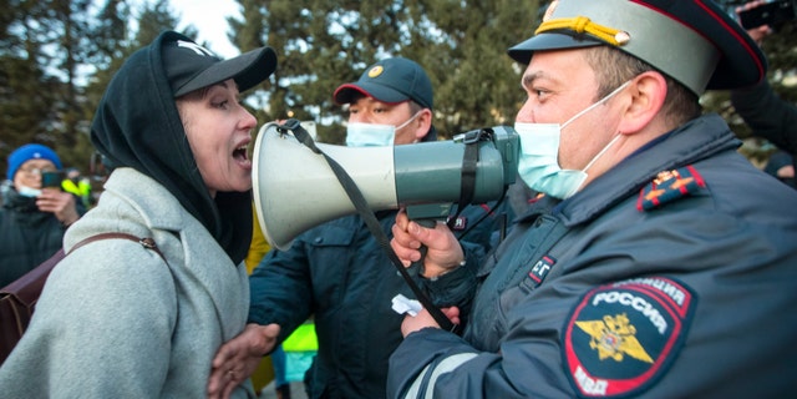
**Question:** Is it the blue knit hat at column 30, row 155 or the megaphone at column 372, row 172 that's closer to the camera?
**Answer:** the megaphone

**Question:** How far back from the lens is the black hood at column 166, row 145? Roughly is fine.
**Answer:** approximately 82 cm

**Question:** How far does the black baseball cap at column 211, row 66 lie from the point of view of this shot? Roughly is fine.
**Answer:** approximately 86 cm

